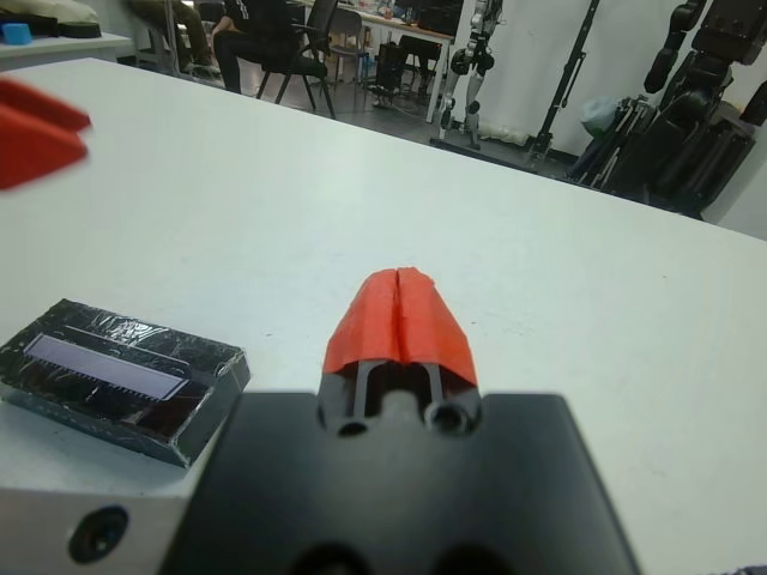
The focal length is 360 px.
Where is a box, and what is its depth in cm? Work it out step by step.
Pixel: (150, 388)
Edges: (103, 437), (137, 318)
Apparent span = √((137 - 103)² + (437 - 318)²) = 124 px
Actual span ≈ 6.3 cm
Distance = focal length × actual span / apparent span = 360 × 6.3 / 124 = 18.3 cm
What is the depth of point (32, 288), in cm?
23.6
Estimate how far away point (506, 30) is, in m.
2.862
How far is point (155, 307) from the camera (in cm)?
24.2
